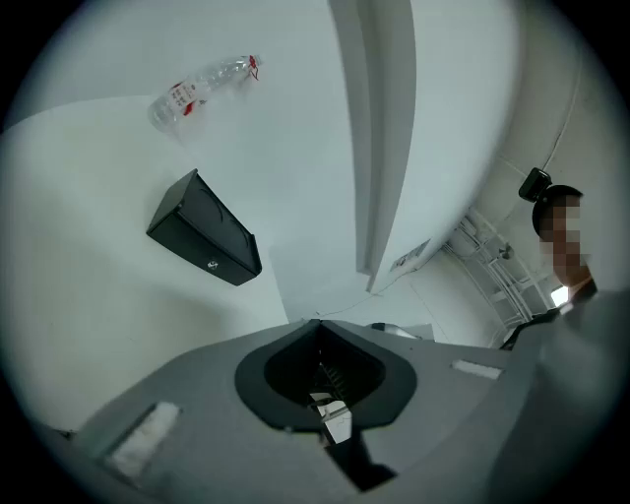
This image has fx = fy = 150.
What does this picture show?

A fisheye view from a gripper shows a clear plastic bottle with a red and white label and a dark box-like object on a pale surface, with a person at the right whose face is blurred out.

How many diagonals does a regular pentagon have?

A regular pentagon has five diagonals.

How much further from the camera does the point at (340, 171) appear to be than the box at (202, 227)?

39.0 cm behind.

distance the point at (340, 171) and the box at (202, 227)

I get 57.2 cm.

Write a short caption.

A clear bottle and a dark box-like object seen through a gripper's wide-angle camera.

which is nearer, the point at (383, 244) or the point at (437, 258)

Should be the point at (383, 244).

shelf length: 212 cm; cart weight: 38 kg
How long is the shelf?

The shelf is 212 cm long.

